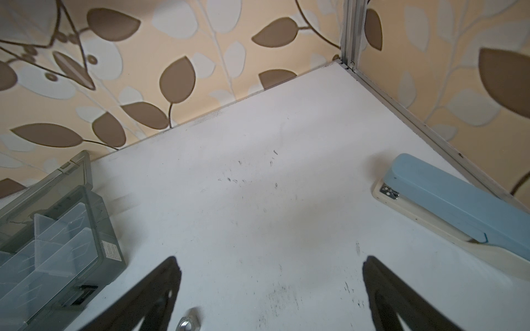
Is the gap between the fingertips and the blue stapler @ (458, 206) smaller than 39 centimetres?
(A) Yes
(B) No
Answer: A
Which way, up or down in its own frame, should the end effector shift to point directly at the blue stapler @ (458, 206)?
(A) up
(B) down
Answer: B
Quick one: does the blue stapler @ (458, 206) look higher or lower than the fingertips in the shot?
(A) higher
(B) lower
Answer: A
